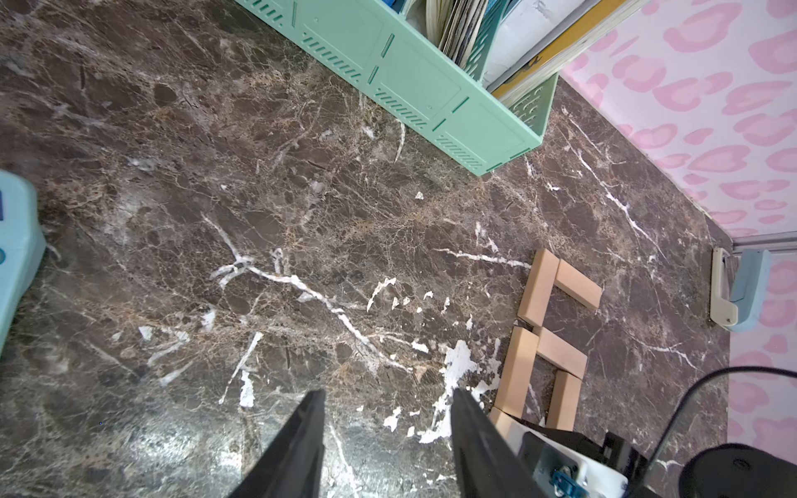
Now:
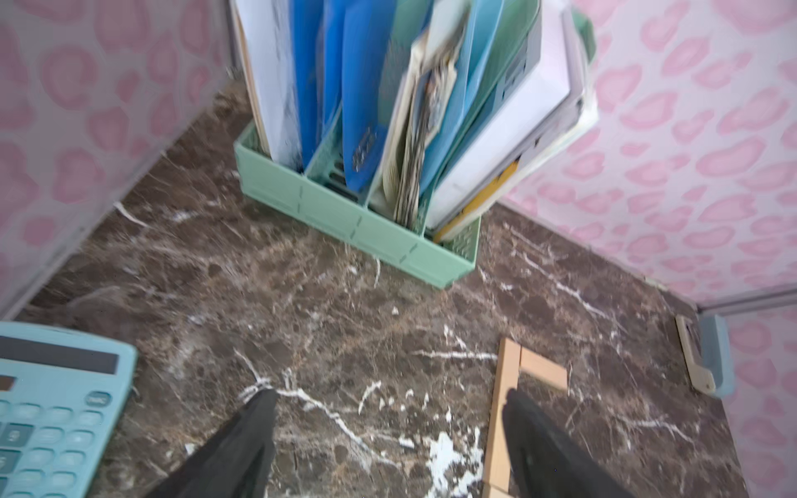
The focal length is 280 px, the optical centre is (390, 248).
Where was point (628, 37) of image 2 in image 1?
out of view
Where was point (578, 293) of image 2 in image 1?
[627, 207]
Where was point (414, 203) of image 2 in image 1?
[475, 24]
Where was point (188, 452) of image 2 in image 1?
[145, 338]
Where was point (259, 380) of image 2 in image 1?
[239, 258]
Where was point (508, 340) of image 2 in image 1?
[547, 250]
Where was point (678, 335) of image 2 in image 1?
[710, 267]
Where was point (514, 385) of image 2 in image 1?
[545, 299]
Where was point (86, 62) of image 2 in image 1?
out of view
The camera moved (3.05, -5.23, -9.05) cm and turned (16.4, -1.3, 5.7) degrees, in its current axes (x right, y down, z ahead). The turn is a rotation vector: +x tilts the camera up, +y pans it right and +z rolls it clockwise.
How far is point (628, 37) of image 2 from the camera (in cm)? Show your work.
Match in image 1: out of view, so can't triangulate
Depth ~ 34.9 cm
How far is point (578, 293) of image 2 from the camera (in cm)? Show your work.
Match in image 1: (627, 207)
Lens distortion: small
With the camera's turn undone = (627, 207) rotated by (-16.4, 1.3, -5.7) degrees = (634, 264)
Disparity in x = 634 - 578 = 56 px
Pixels from centre = 634 - 390 = 244 px
Depth = (focal length * move right - pixels from centre * move ahead) / disparity = (280 * 3.05 - 244 * (-9.05)) / 56 = (854 - (-2208.2)) / 56 = 3062.2 / 56 = 54.7 cm
